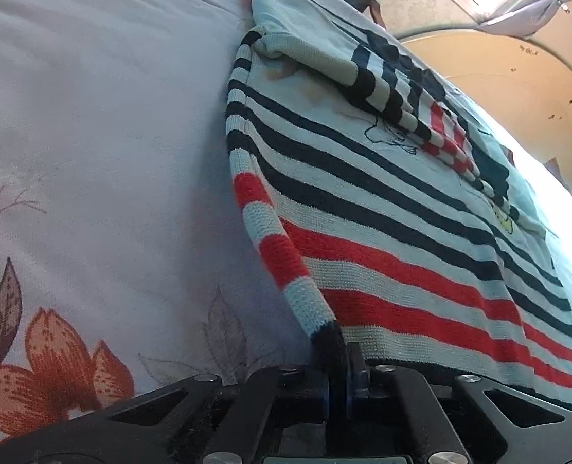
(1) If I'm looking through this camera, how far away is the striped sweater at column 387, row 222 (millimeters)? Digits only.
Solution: 245
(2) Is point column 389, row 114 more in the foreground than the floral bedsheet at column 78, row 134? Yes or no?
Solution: no
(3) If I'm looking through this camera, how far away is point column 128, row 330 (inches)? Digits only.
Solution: 5.0
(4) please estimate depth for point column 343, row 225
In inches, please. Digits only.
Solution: 8.6
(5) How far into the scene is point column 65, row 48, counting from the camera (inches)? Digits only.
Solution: 6.8
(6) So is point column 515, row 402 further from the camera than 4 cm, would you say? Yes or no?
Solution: yes
